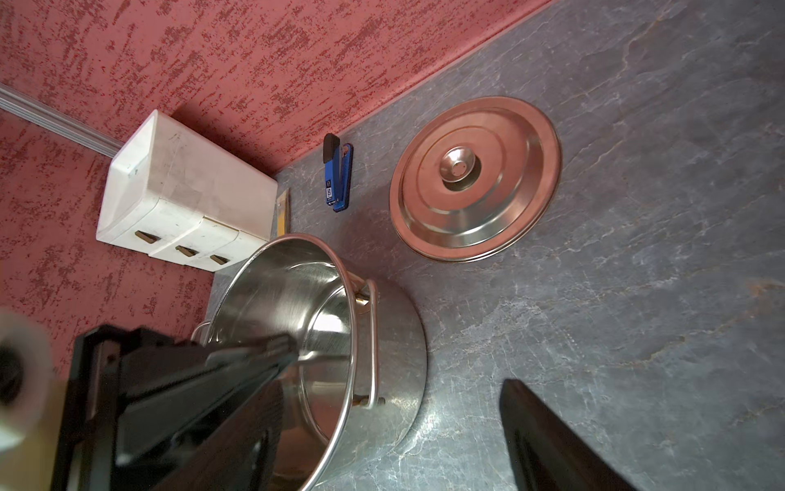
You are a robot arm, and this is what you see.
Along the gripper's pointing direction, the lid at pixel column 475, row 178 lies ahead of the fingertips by 0.33 m.
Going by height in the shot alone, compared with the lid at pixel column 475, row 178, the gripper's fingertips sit lower.
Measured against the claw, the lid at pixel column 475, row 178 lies right.
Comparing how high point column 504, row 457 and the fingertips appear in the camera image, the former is lower.
